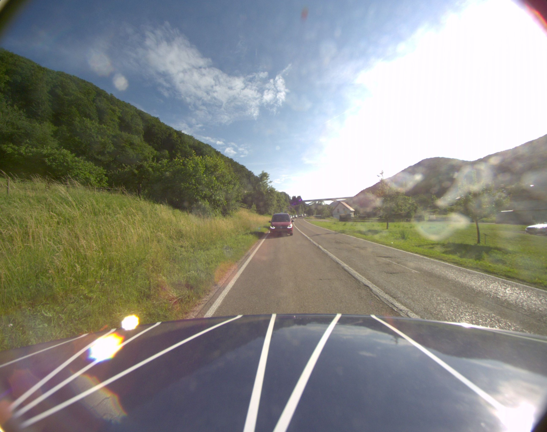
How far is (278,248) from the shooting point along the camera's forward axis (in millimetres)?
9775

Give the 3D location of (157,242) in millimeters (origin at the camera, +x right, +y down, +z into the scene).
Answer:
(-4205, 869, 6875)

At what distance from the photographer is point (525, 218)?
30485mm

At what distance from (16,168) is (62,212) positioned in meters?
21.9

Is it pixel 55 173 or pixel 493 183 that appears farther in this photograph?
pixel 55 173

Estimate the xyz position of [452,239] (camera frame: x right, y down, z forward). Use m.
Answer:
(13.82, 1.62, 14.93)

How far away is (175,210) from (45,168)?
15.2 metres

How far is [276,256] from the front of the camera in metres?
7.87

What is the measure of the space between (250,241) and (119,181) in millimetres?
28844

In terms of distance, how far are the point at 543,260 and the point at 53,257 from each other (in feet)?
47.6

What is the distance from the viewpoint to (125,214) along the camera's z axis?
28.9ft

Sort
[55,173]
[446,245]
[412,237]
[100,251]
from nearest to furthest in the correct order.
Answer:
[100,251] < [446,245] < [412,237] < [55,173]

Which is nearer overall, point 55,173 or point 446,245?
point 446,245

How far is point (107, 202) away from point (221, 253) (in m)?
5.87

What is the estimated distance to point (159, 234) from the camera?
27.3 feet

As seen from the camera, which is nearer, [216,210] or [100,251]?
[100,251]

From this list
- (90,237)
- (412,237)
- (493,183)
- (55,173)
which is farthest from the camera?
(55,173)

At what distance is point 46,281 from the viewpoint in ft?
12.2

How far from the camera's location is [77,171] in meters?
19.4

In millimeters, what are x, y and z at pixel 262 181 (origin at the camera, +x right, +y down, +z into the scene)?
(-3508, -10678, 55777)

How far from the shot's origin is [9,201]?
5.81 metres

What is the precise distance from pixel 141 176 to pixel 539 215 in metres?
60.6

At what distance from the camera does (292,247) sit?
9957 mm
